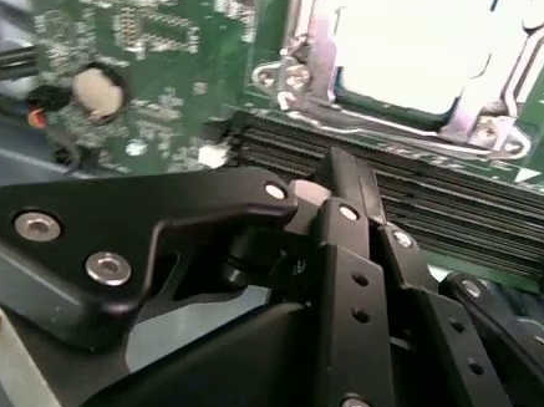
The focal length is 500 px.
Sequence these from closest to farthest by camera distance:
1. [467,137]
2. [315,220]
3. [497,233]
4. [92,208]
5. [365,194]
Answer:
1. [92,208]
2. [315,220]
3. [365,194]
4. [467,137]
5. [497,233]

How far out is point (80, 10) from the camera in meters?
0.193

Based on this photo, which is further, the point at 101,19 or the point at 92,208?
the point at 101,19

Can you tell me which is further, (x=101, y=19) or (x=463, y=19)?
(x=101, y=19)

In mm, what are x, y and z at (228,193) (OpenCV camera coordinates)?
(-9, -2, 107)

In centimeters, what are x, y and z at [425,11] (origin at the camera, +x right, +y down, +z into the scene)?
(4.8, -6.0, 15.1)

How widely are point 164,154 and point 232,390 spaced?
162 mm

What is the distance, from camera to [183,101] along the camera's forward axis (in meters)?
0.202

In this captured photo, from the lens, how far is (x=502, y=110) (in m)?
0.163

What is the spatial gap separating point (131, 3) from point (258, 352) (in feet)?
0.503

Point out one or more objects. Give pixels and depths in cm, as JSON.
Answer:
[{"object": "green motherboard", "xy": [159, 4], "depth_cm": 18.2}, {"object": "cpu", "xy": [418, 31], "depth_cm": 15.5}]

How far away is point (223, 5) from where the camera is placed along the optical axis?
0.577ft

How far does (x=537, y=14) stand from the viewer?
14.5 centimetres

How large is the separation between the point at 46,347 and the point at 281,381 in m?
0.034

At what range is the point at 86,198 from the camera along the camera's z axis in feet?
0.285

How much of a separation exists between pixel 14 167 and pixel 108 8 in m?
0.088

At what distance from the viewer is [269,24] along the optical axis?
17.5 cm

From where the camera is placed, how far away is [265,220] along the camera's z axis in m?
0.109
